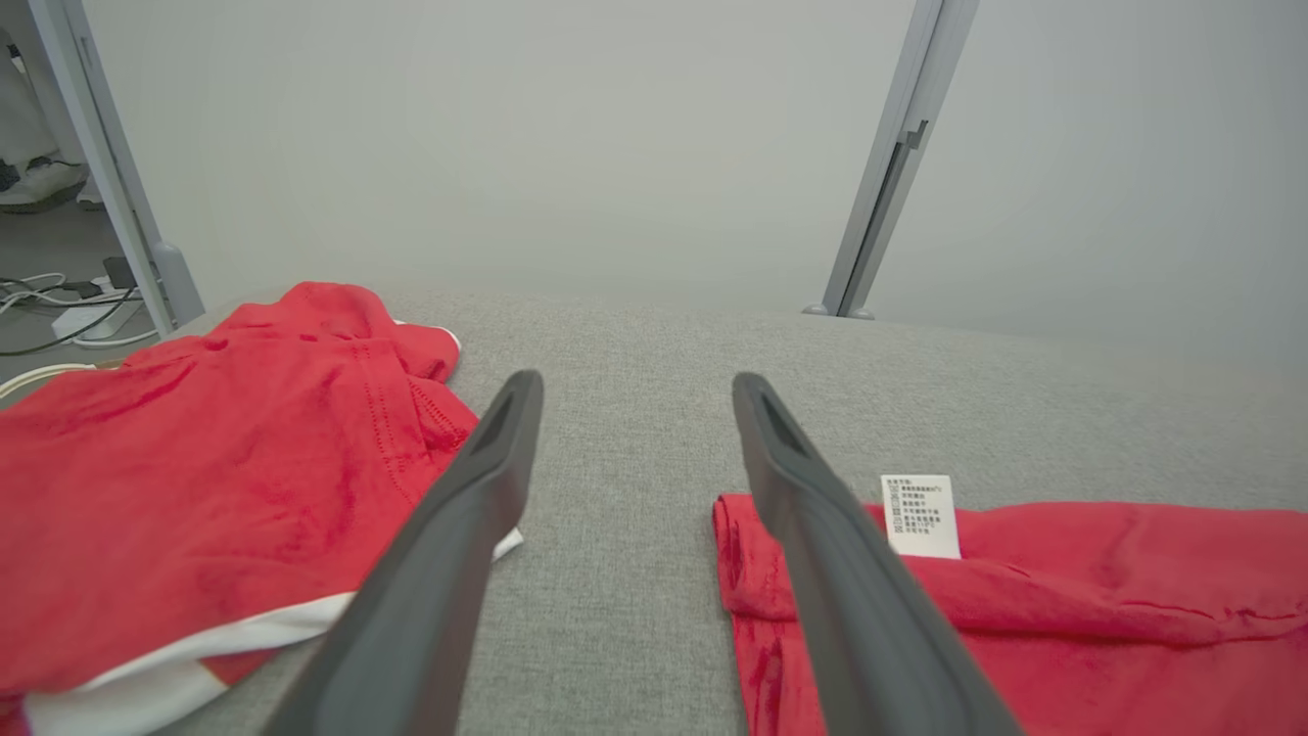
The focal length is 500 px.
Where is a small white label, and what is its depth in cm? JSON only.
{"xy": [915, 497], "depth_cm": 20.6}
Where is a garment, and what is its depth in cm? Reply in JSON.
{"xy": [1124, 606], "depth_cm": 18.3}
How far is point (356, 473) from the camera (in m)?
0.214
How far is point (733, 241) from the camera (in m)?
0.698
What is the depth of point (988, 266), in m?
0.709
